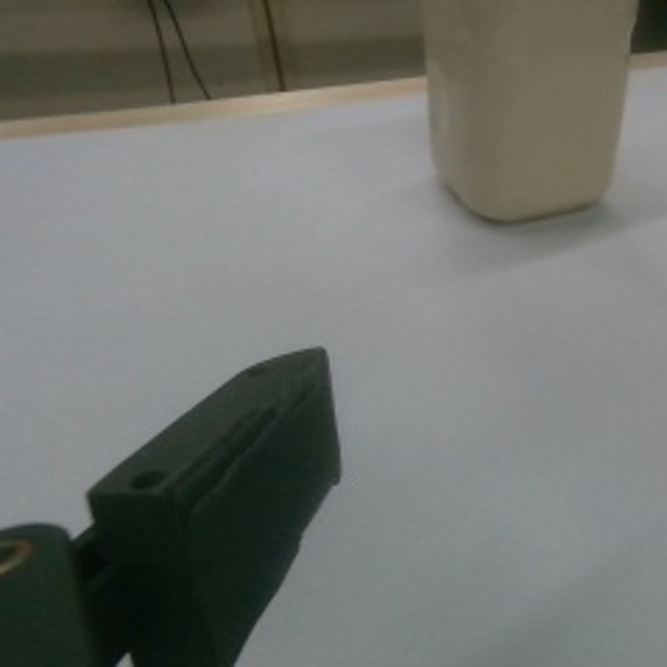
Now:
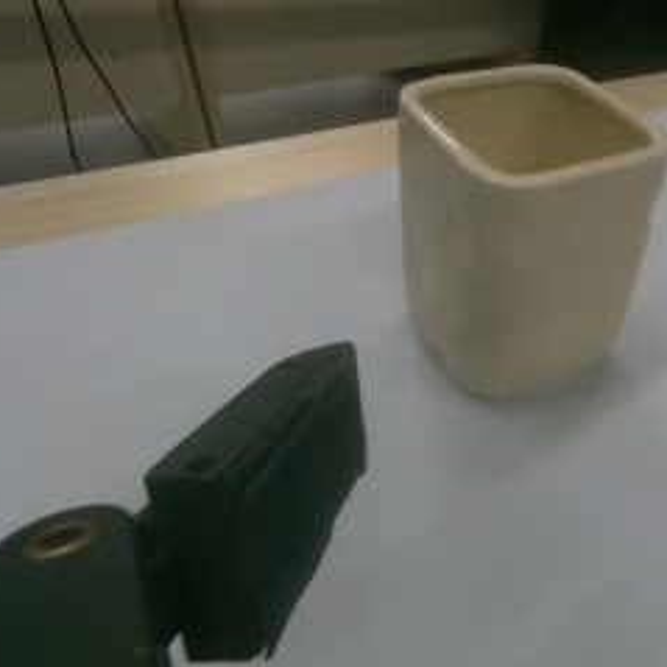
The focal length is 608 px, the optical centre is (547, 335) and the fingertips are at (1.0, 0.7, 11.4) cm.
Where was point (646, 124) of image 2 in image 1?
out of view
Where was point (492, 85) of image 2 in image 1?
out of view
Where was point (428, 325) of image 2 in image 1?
[445, 167]
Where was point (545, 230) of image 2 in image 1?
[533, 43]
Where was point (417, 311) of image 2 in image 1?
[440, 162]
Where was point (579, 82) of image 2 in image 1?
out of view
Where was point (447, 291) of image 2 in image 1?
[457, 117]
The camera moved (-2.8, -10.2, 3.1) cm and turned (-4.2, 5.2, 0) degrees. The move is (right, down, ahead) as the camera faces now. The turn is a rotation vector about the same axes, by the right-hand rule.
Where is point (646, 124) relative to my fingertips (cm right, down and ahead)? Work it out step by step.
Same point in image 1: out of view, so can't triangulate
Depth ≈ 22.5 cm
Right of the camera = (x - centre x) * depth / focal length = (646 - 547) * 22.5 / 608 = 3.7 cm
Down from the camera = (y - centre y) * depth / focal length = (124 - 335) * 22.5 / 608 = -7.8 cm
Offset = (right, down, depth) - fingertips = (3.7, -7.8, 22.5) - (1.0, 0.7, 11.4) = (2.7, -8.5, 11.1) cm
Would closing now pinch that exact spot? no
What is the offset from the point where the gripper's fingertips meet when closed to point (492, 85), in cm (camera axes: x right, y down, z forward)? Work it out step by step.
Same point in image 1: out of view, so can't triangulate
Depth ≈ 23.9 cm
Right of the camera = (x - centre x) * depth / focal length = (492 - 547) * 23.9 / 608 = -2.2 cm
Down from the camera = (y - centre y) * depth / focal length = (85 - 335) * 23.9 / 608 = -9.8 cm
Offset = (right, down, depth) - fingertips = (-2.2, -9.8, 23.9) - (1.0, 0.7, 11.4) = (-3.2, -10.5, 12.5) cm
Would closing now pinch that exact spot? no
